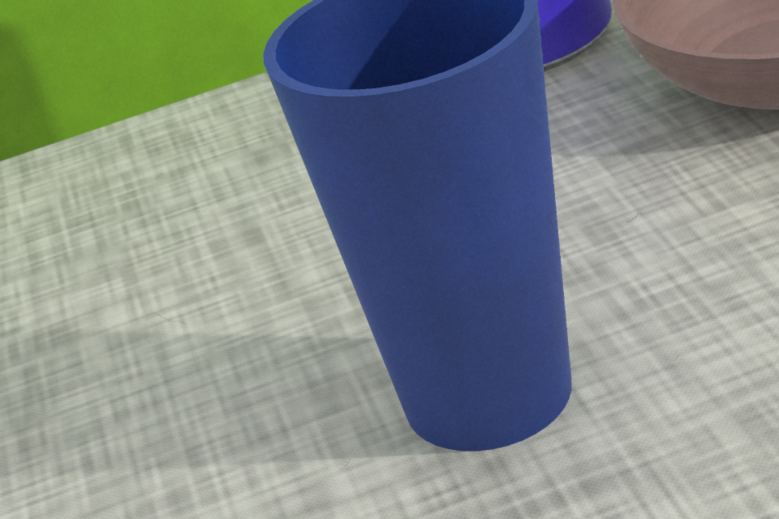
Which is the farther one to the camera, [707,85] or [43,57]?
[43,57]

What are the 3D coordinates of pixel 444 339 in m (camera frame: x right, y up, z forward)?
(0.013, -0.020, 0.401)

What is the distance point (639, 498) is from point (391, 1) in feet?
0.453

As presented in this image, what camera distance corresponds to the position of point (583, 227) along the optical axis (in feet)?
1.643

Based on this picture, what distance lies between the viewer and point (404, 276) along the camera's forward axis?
39.0 centimetres

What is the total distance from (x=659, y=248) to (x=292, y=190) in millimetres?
138

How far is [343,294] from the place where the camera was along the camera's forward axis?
0.499 metres

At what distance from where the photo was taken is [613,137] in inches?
21.30

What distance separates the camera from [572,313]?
46.5cm

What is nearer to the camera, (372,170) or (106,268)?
(372,170)

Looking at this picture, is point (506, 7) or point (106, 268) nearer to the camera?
point (506, 7)

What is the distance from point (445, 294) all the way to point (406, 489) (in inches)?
2.30

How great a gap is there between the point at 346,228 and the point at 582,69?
0.219 metres

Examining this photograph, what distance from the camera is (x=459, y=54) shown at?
415 mm

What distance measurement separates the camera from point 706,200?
0.498m

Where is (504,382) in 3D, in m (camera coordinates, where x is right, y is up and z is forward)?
(0.029, -0.031, 0.411)

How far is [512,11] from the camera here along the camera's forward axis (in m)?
0.394
